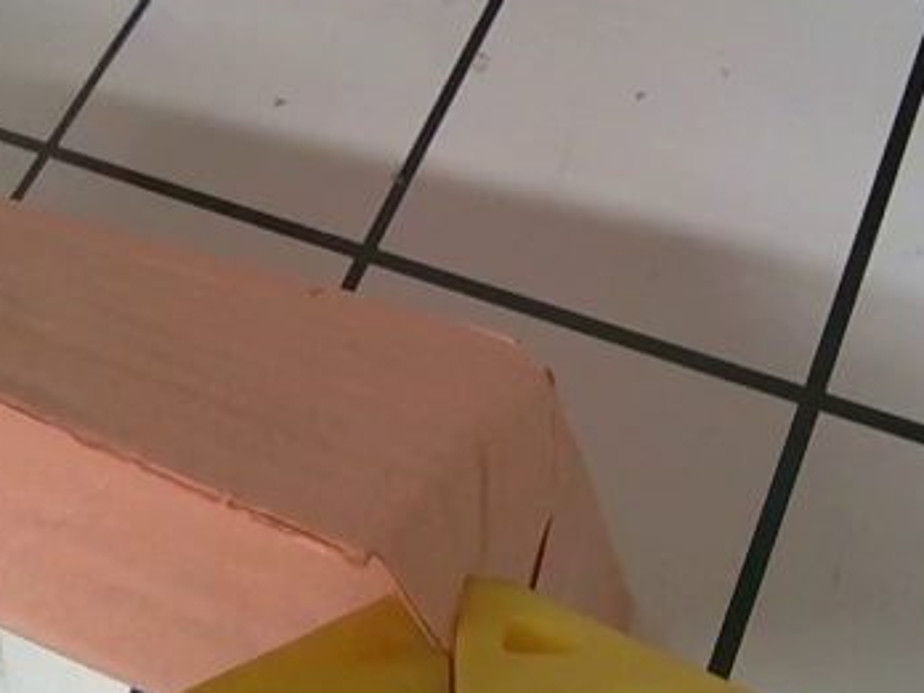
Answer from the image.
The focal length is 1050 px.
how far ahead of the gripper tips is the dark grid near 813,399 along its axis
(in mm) 99 mm along the approach axis.
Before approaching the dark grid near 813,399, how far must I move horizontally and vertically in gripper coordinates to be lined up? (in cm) It's 7.1 cm right and 3.9 cm down in the gripper's frame.
